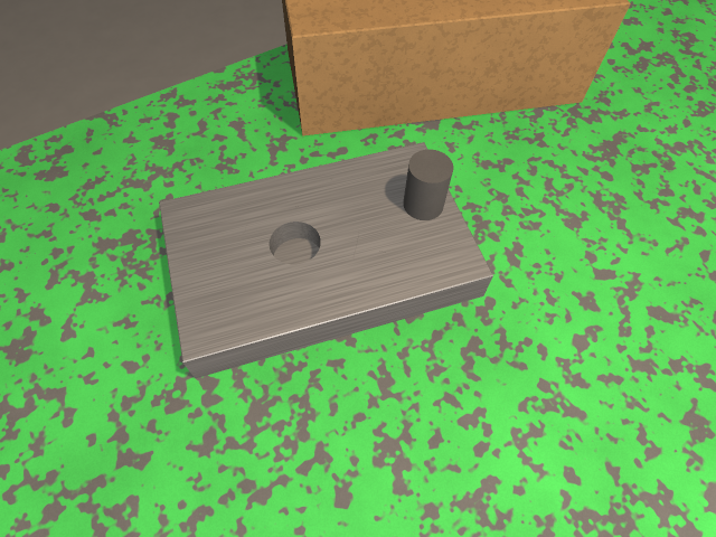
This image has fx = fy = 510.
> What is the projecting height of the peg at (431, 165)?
31 mm
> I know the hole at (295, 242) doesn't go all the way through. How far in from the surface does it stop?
16 mm
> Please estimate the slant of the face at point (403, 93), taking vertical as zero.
0°
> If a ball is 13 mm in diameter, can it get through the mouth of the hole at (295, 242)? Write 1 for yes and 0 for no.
1
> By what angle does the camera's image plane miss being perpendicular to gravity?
31°
